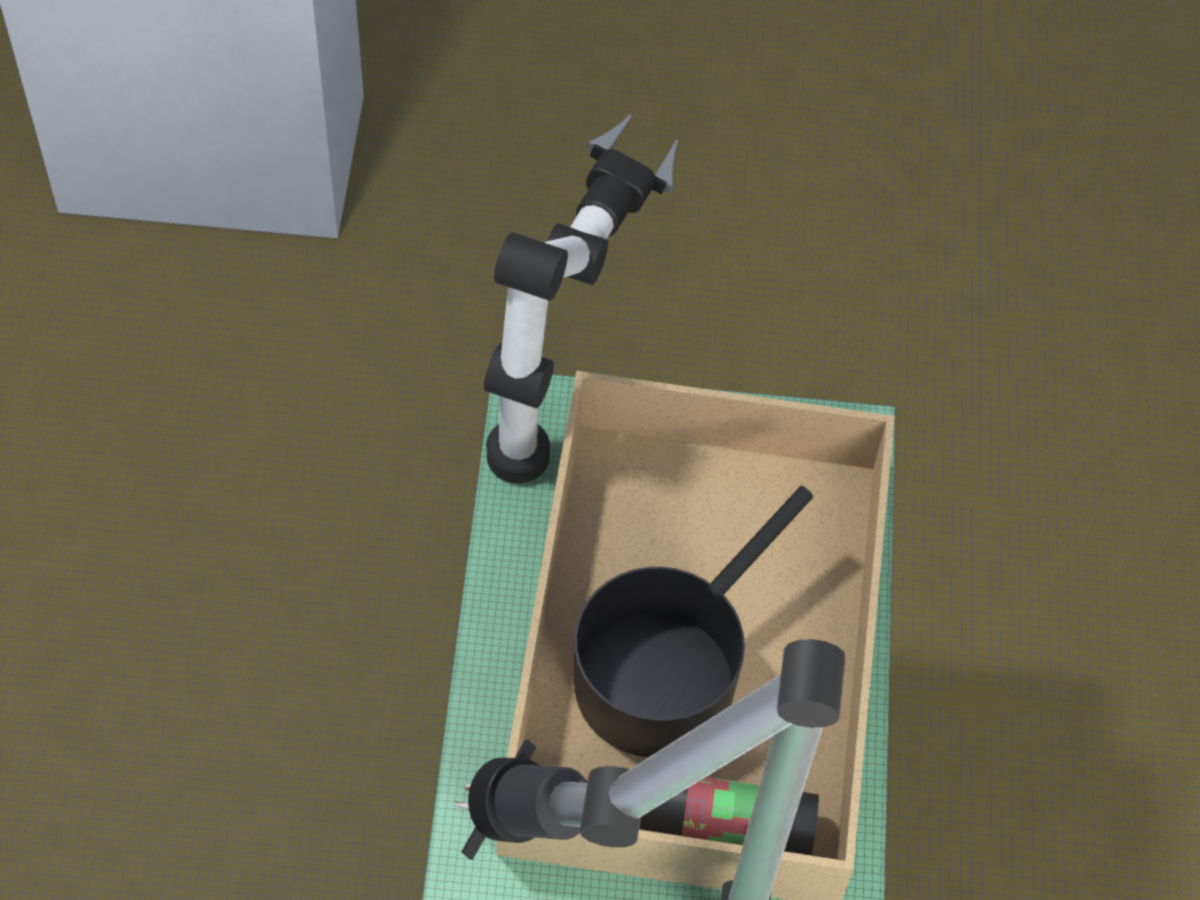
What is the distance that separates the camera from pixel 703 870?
8.420 feet

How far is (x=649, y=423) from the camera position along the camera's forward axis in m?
2.89

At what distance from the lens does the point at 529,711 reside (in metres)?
2.70

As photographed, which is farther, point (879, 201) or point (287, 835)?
point (879, 201)

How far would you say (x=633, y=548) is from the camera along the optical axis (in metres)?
2.83

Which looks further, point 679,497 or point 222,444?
point 222,444

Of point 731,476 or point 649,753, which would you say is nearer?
point 649,753

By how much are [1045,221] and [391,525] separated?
1326 mm

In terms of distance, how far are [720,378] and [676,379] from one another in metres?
0.08

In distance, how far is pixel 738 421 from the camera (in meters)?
2.85

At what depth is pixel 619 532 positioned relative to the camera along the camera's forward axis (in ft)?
9.33

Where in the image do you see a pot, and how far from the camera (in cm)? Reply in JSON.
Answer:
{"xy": [664, 647], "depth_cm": 275.8}

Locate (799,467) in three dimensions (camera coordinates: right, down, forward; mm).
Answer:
(256, 22, 2902)

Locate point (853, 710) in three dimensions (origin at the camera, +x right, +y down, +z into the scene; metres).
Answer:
(0.301, 0.309, 2.682)

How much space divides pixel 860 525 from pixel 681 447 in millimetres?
251

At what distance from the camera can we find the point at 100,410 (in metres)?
3.82

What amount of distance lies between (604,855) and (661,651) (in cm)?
29.2

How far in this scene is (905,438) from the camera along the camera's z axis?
3.85 meters
